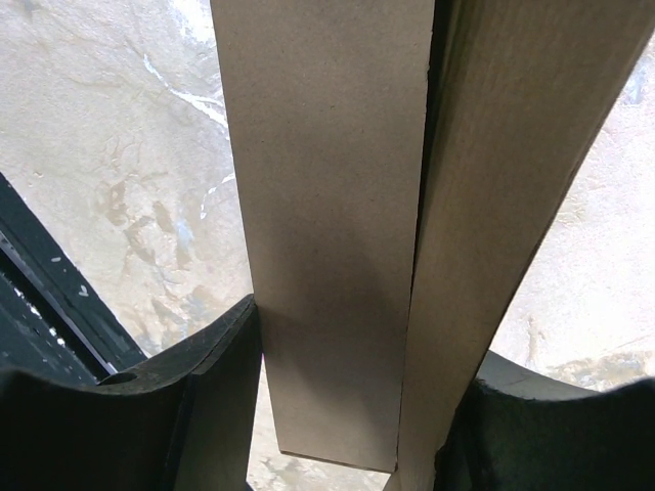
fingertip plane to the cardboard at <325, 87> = 6 millimeters
